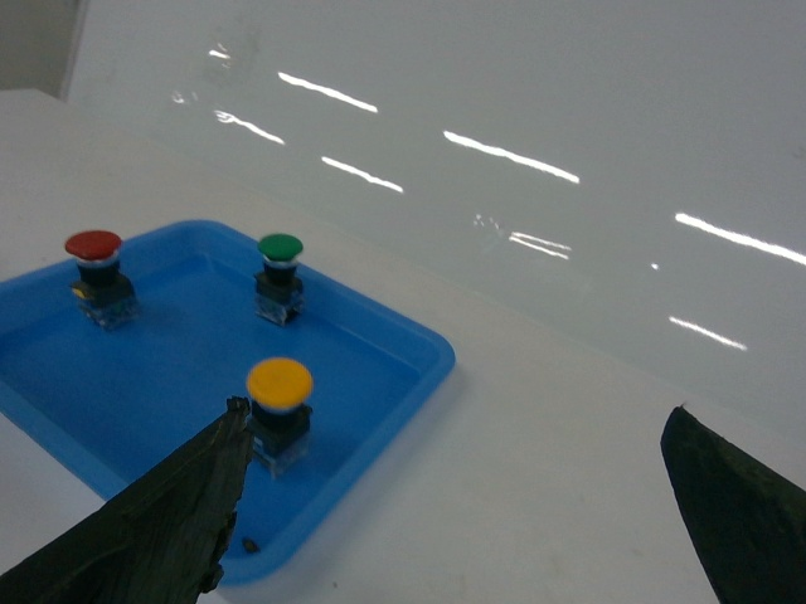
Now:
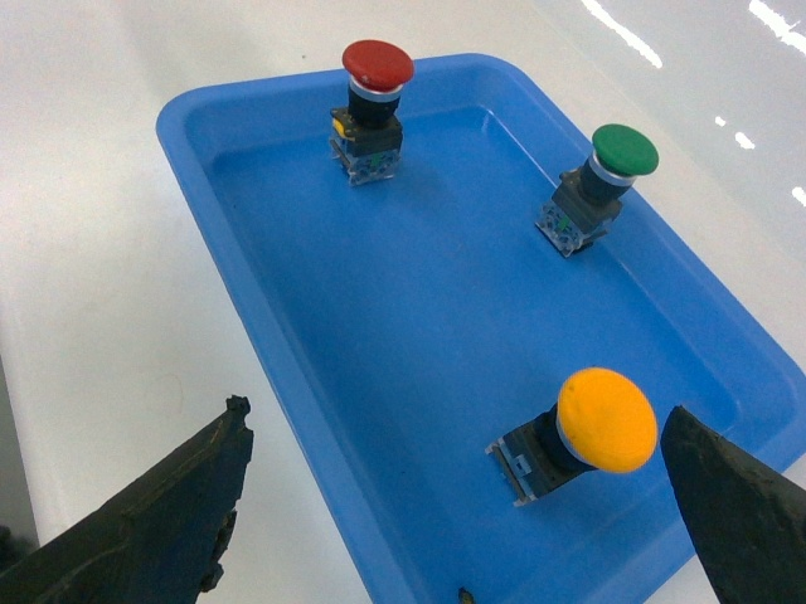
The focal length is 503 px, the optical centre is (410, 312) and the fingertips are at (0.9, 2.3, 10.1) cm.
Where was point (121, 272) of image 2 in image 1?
out of view
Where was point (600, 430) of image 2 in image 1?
[273, 388]
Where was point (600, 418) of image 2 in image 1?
[272, 381]
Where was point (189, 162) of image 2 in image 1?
out of view
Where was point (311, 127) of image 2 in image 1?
[61, 302]
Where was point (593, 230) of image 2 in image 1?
[290, 302]
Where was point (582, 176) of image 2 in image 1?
[266, 271]
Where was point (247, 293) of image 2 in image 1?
[35, 422]
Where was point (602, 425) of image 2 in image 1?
[274, 385]
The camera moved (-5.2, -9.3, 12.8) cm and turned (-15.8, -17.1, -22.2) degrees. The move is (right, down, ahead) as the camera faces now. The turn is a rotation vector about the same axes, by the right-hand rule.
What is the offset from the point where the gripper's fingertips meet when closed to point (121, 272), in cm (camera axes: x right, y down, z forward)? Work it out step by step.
Match in image 1: out of view, so can't triangulate
Estimated depth ≈ 24.8 cm
Right of the camera ≈ -14.4 cm
Down from the camera ≈ -2.0 cm
Offset = (right, down, depth) - fingertips = (-14.4, -2.0, 24.8) - (0.9, 2.3, 10.1) = (-15.3, -4.3, 14.7) cm
Between the fingers? no
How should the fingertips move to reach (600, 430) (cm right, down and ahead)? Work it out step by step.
Match in image 1: (273, 388)
Lens distortion: small
Without the rotation = (273, 388) rotated by (15.8, 17.1, 22.2) degrees = (432, 223)
Disparity in y = 223 - 430 = -207 px
Pixels from centre = 223 - 312 = -89 px
Depth = (focal length * move down - pixels from centre * move ahead) / disparity = (503 * (-9.3) - (-89) * 12.8) / (-207) = (-4677.9 - (-1139.2)) / (-207) = -3538.7 / (-207) = 17.1 cm
Right of the camera = (x - centre x) * depth / focal length = (600 - 410) * 17.1 / 503 = 6.5 cm
Down from the camera = (y - centre y) * depth / focal length = (430 - 312) * 17.1 / 503 = 4.0 cm
Offset = (right, down, depth) - fingertips = (6.5, 4.0, 17.1) - (0.9, 2.3, 10.1) = (5.6, 1.7, 7.0) cm
Between the fingers? no
